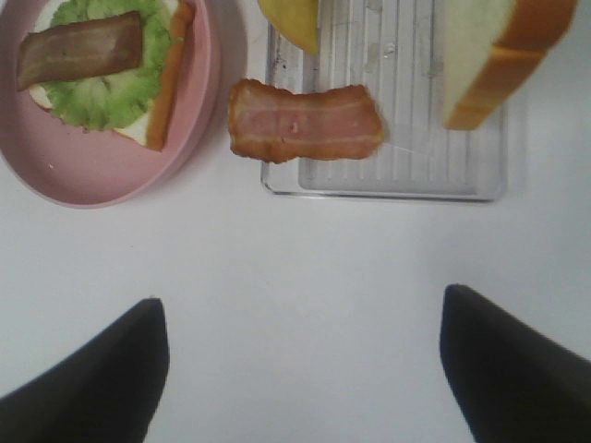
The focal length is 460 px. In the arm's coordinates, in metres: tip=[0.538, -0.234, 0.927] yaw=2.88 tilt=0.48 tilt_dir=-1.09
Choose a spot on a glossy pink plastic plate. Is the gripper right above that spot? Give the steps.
Glossy pink plastic plate: pixel (93, 170)
Where the gripper would land: (383, 248)
Error right in the picture ≈ -0.226 m
Error up in the picture ≈ 0.052 m
Picture right, in the arm's axes = (cos(yaw), sin(yaw)) = (cos(2.88), sin(2.88)) = (-0.966, 0.259)
Picture up, in the arm's axes = (-sin(yaw), cos(yaw)) = (-0.259, -0.966)
Move = error right * picture right + error up * picture up = -0.226 * (-0.966, 0.259) + 0.052 * (-0.259, -0.966) = (0.205, -0.109) m
Goal = tip + move = (0.538, -0.234) + (0.205, -0.109) = (0.743, -0.343) m
Distance to move = sqrt(0.205^2 + (-0.109)^2) = 0.232 m
Lined up (within 0.02 m)? 0.232 >= 0.02, so no
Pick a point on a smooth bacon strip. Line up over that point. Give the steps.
Smooth bacon strip: pixel (278, 125)
Where the gripper would land: (383, 248)
Error right in the picture ≈ -0.060 m
Error up in the picture ≈ 0.076 m
Picture right, in the arm's axes = (cos(yaw), sin(yaw)) = (cos(2.88), sin(2.88)) = (-0.966, 0.259)
Picture up, in the arm's axes = (-sin(yaw), cos(yaw)) = (-0.259, -0.966)
Move = error right * picture right + error up * picture up = -0.060 * (-0.966, 0.259) + 0.076 * (-0.259, -0.966) = (0.038, -0.089) m
Goal = tip + move = (0.538, -0.234) + (0.038, -0.089) = (0.576, -0.323) m
Distance to move = sqrt(0.038^2 + (-0.089)^2) = 0.097 m
Lined up before the move (within 0.02 m)? 0.097 >= 0.02, so no
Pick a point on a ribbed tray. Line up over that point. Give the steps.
Ribbed tray: pixel (382, 45)
Where the gripper would land: (383, 248)
Error right in the picture ≈ -0.003 m
Error up in the picture ≈ 0.133 m
Picture right, in the arm's axes = (cos(yaw), sin(yaw)) = (cos(2.88), sin(2.88)) = (-0.966, 0.259)
Picture up, in the arm's axes = (-sin(yaw), cos(yaw)) = (-0.259, -0.966)
Move = error right * picture right + error up * picture up = -0.003 * (-0.966, 0.259) + 0.133 * (-0.259, -0.966) = (-0.032, -0.129) m
Goal = tip + move = (0.538, -0.234) + (-0.032, -0.129) = (0.506, -0.363) m
Distance to move = sqrt((-0.032)^2 + (-0.129)^2) = 0.133 m
Lined up before the move (within 0.02 m)? 0.133 >= 0.02, so no
